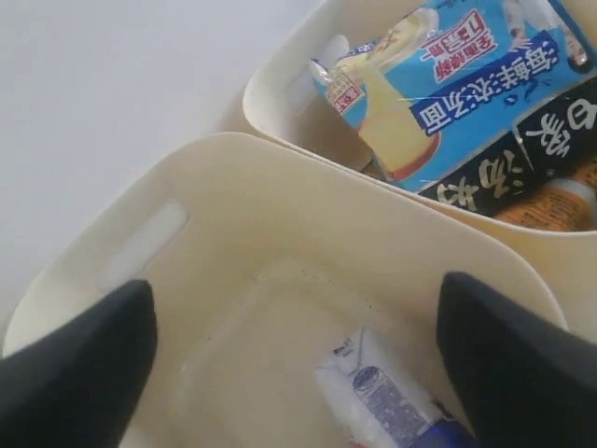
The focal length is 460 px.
camera-nearest of the spot at (110, 212) and the spot at (545, 235): the spot at (545, 235)
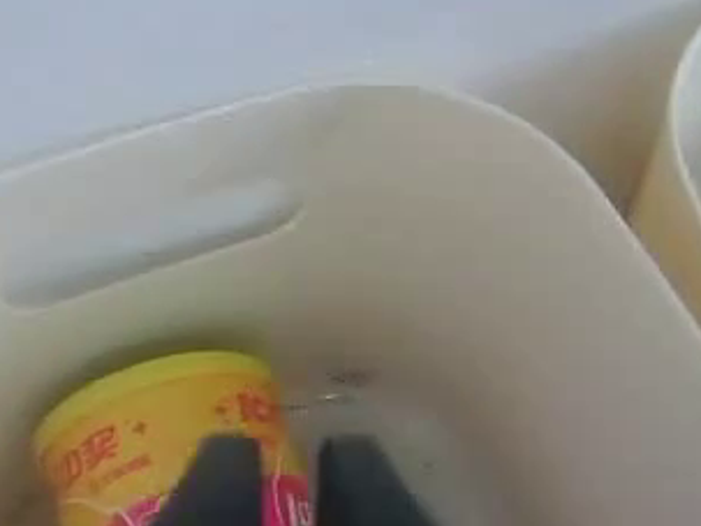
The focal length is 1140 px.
camera-nearest of the spot at (232, 225) and the spot at (609, 212): the spot at (609, 212)
